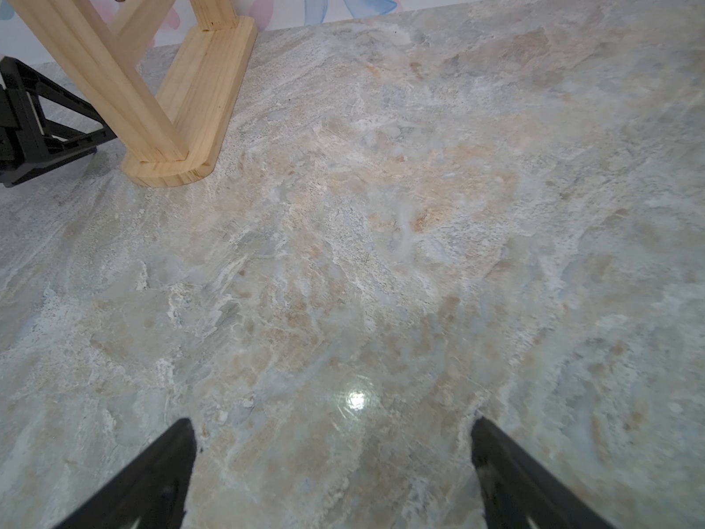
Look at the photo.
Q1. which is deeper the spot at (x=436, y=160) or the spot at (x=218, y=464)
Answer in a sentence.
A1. Comparing the spot at (x=436, y=160) with the spot at (x=218, y=464), the object at greater depth is the spot at (x=436, y=160).

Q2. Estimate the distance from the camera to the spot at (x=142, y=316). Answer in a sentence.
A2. From where the picture was taken, the spot at (x=142, y=316) is about 20.9 centimeters away.

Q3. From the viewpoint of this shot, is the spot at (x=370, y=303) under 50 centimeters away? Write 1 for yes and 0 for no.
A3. 1

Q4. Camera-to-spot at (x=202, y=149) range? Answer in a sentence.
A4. The spot at (x=202, y=149) has a depth from the camera of 26.4 centimeters.

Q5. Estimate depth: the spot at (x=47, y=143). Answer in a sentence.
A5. From where the picture was taken, the spot at (x=47, y=143) is about 21.2 centimeters away.

